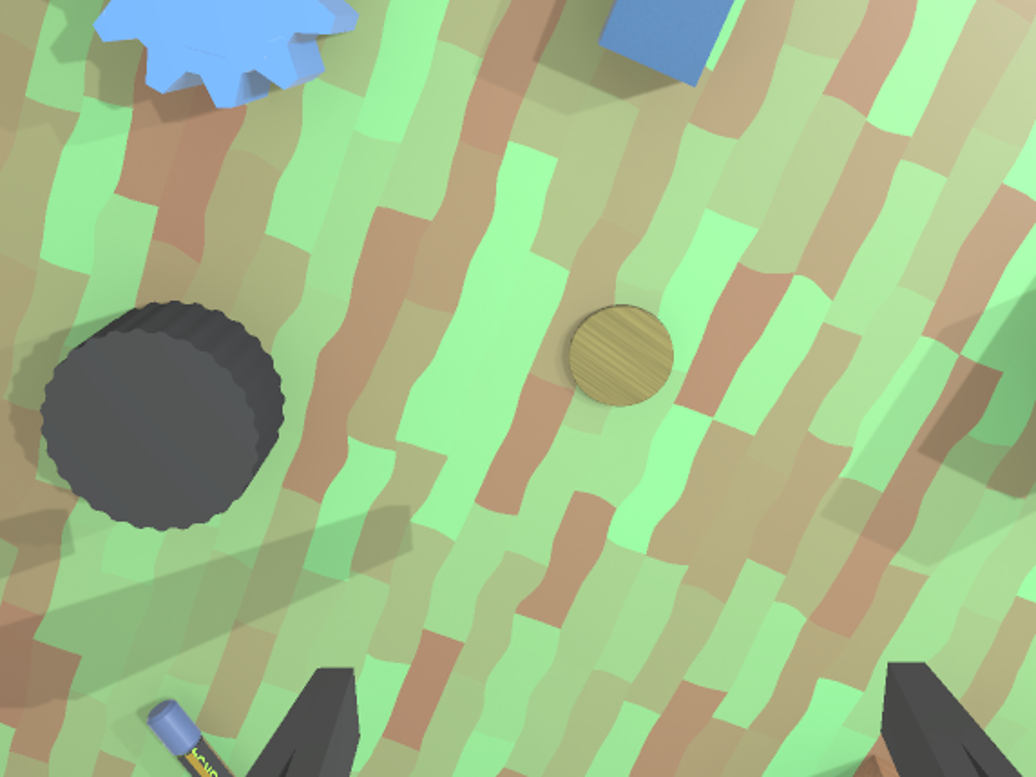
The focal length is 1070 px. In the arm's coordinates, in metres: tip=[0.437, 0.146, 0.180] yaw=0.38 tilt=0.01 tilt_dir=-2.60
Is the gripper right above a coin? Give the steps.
Coin: at (620, 355)
Spot straight below the gripper: (600, 409)
Gap right in the picture ≈ 0.004 m
Gap up in the picture ≈ 0.012 m
Picture right, in the arm's axes = (cos(yaw), sin(yaw)) = (cos(0.38), sin(0.38)) = (0.929, 0.371)
Picture up, in the arm's axes = (-sin(yaw), cos(yaw)) = (-0.371, 0.929)
Move = gap right * picture right + gap up * picture up = 0.004 * (0.929, 0.371) + 0.012 * (-0.371, 0.929) = (-0.001, 0.013) m
Goal = tip + move = (0.437, 0.146) + (-0.001, 0.013) = (0.436, 0.159) m
Length of the move = sqrt((-0.001)^2 + 0.013^2) = 0.013 m
Lined up (within 0.02 m)? 0.013 < 0.02, so yes
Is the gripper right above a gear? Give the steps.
Gear: at (227, 22)
Spot straight below the gripper: (600, 409)
Gap right in the picture ≈ -0.062 m
Gap up in the picture ≈ 0.079 m
Picture right, in the arm's axes = (cos(yaw), sin(yaw)) = (cos(0.38), sin(0.38)) = (0.929, 0.371)
Picture up, in the arm's axes = (-sin(yaw), cos(yaw)) = (-0.371, 0.929)
Move = gap right * picture right + gap up * picture up = -0.062 * (0.929, 0.371) + 0.079 * (-0.371, 0.929) = (-0.087, 0.050) m
Goal = tip + move = (0.437, 0.146) + (-0.087, 0.050) = (0.350, 0.196) m
Length of the move = sqrt((-0.087)^2 + 0.050^2) = 0.100 m
Lined up (within 0.02 m)? 0.100 >= 0.02, so no
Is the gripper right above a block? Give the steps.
Block: at (674, 8)
Spot straight below the gripper: (600, 409)
Gap right in the picture ≈ 0.013 m
Gap up in the picture ≈ 0.080 m
Picture right, in the arm's axes = (cos(yaw), sin(yaw)) = (cos(0.38), sin(0.38)) = (0.929, 0.371)
Picture up, in the arm's axes = (-sin(yaw), cos(yaw)) = (-0.371, 0.929)
Move = gap right * picture right + gap up * picture up = 0.013 * (0.929, 0.371) + 0.080 * (-0.371, 0.929) = (-0.018, 0.079) m
Goal = tip + move = (0.437, 0.146) + (-0.018, 0.079) = (0.419, 0.225) m
Length of the move = sqrt((-0.018)^2 + 0.079^2) = 0.081 m
Lined up (within 0.02 m)? 0.081 >= 0.02, so no
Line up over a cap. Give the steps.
Cap: at (163, 415)
Spot straight below the gripper: (600, 409)
Gap right in the picture ≈ -0.083 m
Gap up in the picture ≈ 0.007 m
Picture right, in the arm's axes = (cos(yaw), sin(yaw)) = (cos(0.38), sin(0.38)) = (0.929, 0.371)
Picture up, in the arm's axes = (-sin(yaw), cos(yaw)) = (-0.371, 0.929)
Move = gap right * picture right + gap up * picture up = -0.083 * (0.929, 0.371) + 0.007 * (-0.371, 0.929) = (-0.080, -0.024) m
Goal = tip + move = (0.437, 0.146) + (-0.080, -0.024) = (0.357, 0.122) m
Length of the move = sqrt((-0.080)^2 + (-0.024)^2) = 0.084 m
Lined up to begin with (within 0.02 m)? 0.084 >= 0.02, so no
